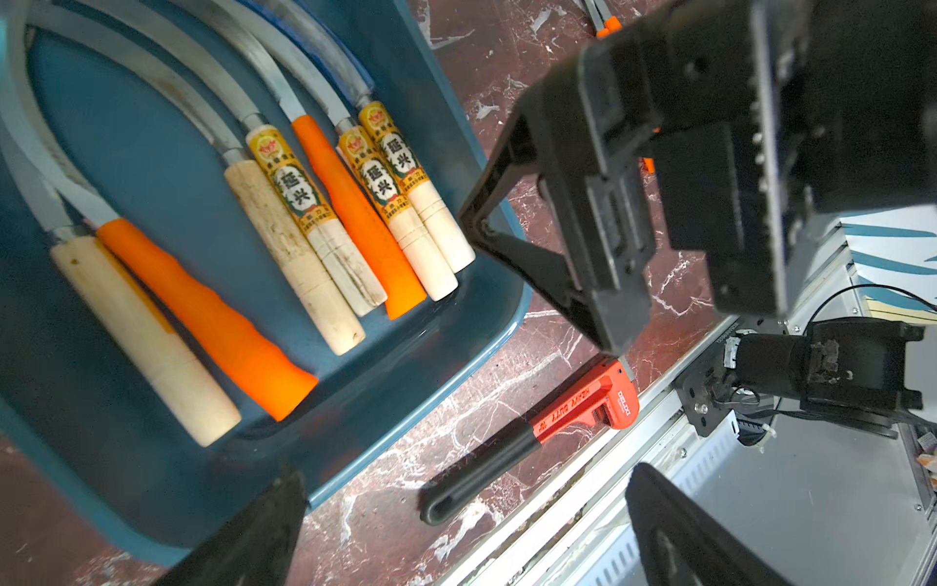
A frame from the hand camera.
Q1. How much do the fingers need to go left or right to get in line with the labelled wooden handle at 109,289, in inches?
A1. 7.7 inches to the left

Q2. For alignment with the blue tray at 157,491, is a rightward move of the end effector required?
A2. Nope

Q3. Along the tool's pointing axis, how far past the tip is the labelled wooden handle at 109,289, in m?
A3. 0.097 metres

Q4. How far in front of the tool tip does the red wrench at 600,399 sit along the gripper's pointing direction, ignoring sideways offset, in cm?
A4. 16.2 centimetres

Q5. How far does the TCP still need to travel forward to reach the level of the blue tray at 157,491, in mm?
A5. 40 millimetres

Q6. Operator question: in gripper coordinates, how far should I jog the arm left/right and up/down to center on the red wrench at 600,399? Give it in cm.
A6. 12.2 centimetres to the right and 12.8 centimetres down

